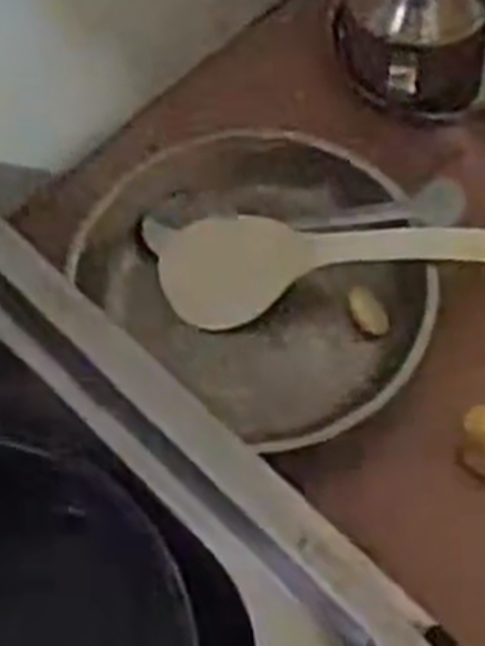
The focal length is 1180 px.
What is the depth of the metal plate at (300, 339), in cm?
63.7
